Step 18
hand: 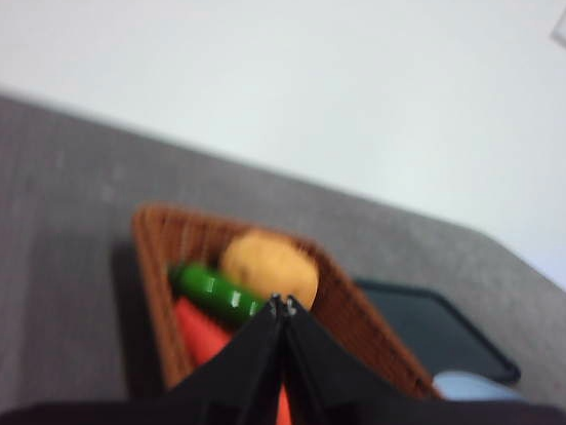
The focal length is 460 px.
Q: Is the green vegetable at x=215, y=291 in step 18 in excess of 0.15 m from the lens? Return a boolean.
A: True
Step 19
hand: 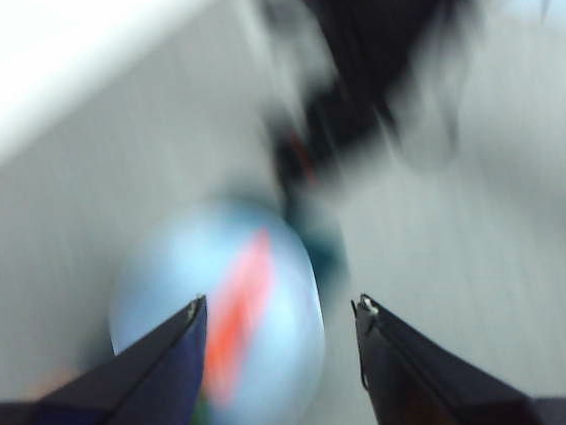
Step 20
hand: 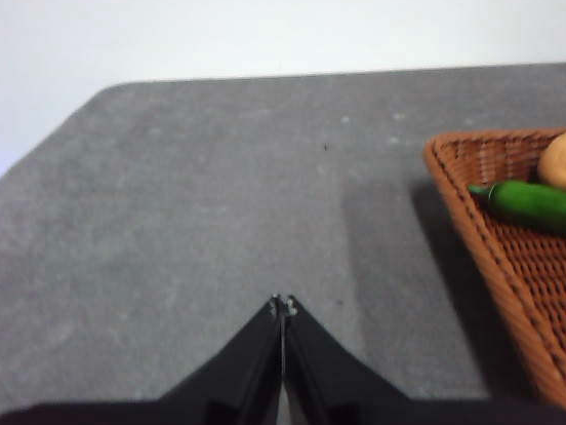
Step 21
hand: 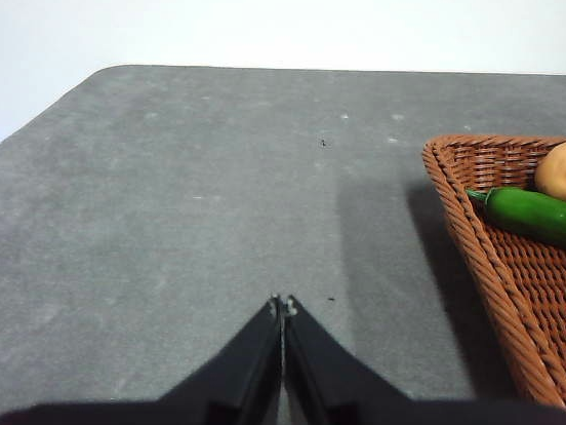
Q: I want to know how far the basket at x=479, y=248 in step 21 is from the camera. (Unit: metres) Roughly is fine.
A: 0.25 m
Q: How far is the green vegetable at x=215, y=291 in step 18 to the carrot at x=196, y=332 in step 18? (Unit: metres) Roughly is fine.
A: 0.05 m
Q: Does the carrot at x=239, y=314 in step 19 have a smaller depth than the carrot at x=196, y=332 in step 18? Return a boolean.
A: False
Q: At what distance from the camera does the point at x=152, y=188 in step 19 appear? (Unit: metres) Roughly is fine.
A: 0.57 m
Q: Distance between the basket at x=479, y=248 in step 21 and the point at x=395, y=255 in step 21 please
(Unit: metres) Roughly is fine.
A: 0.10 m
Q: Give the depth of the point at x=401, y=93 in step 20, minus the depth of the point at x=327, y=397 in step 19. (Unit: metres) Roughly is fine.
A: 0.24 m
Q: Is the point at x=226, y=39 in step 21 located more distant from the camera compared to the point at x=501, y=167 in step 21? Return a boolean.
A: True
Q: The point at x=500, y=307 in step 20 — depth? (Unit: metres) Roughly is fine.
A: 0.22 m
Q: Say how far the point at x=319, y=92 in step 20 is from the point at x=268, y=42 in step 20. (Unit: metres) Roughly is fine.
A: 0.13 m
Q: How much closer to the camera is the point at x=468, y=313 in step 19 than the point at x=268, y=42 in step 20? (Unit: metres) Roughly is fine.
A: 0.28 m
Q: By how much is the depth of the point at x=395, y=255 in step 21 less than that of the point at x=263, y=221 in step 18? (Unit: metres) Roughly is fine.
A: 0.29 m
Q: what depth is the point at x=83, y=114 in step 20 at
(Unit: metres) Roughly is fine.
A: 0.65 m
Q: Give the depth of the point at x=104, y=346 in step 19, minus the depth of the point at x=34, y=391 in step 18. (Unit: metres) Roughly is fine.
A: 0.20 m
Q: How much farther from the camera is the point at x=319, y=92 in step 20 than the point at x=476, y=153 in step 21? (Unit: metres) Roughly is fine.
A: 0.30 m
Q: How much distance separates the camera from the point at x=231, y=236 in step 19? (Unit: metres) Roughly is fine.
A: 0.51 m
